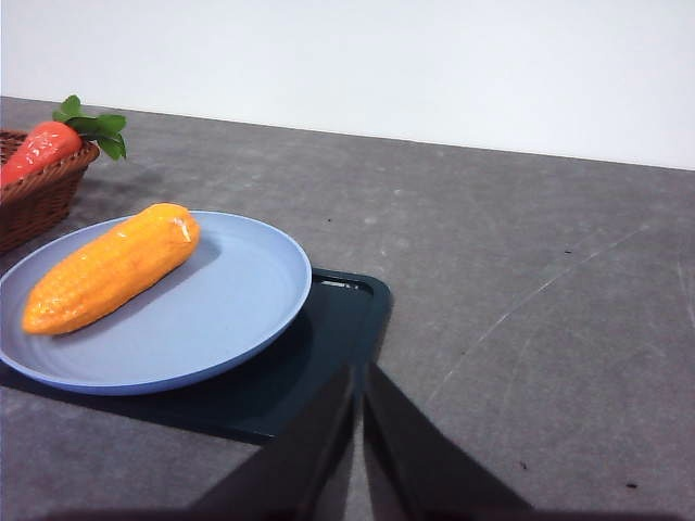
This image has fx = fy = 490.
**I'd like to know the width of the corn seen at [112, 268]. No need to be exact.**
I'd say 5 centimeters.

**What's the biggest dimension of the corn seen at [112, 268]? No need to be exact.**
13 centimeters end to end.

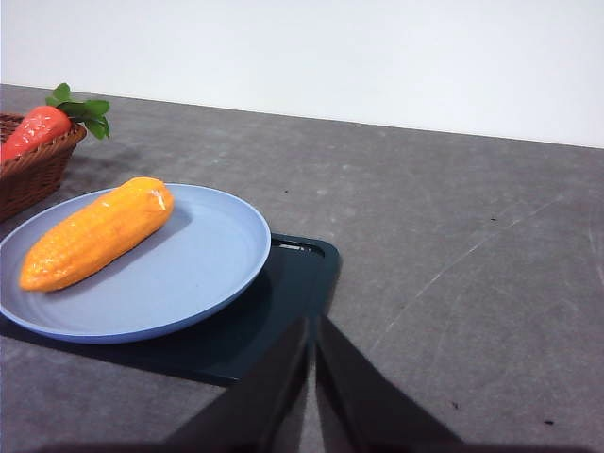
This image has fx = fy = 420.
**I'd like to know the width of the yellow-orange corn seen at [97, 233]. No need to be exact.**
I'd say 5 centimeters.

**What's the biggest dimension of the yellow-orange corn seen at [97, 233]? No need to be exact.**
13 centimeters end to end.

